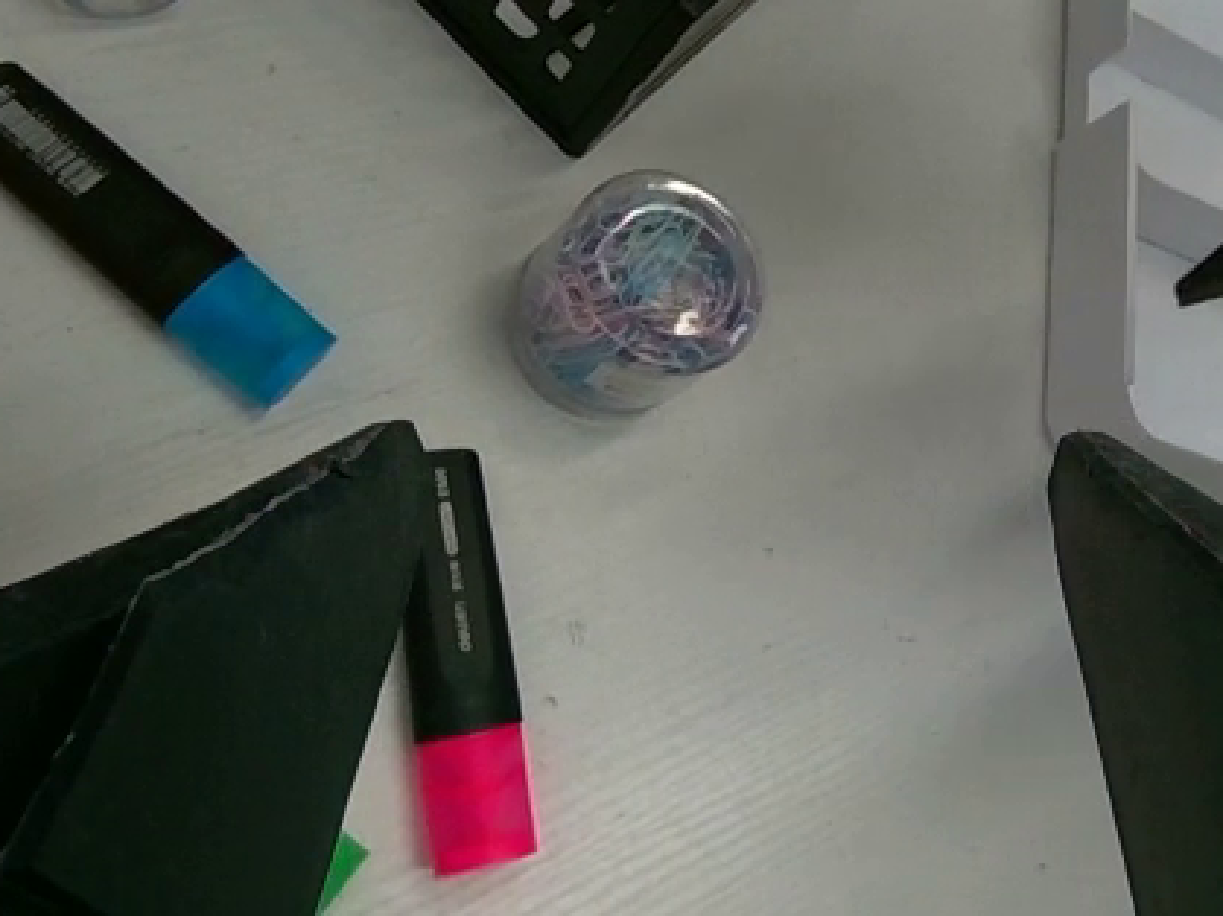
For my lab report, what is the width of the pink highlighter @ (468, 681)? Answer in a sentence.
The estimated width of the pink highlighter @ (468, 681) is 2.6 cm.
Checking: how far is the blue highlighter @ (141, 234) from my camera right now? Answer in a sentence.
The distance between the camera and the blue highlighter @ (141, 234) comes out to 27.9 cm.
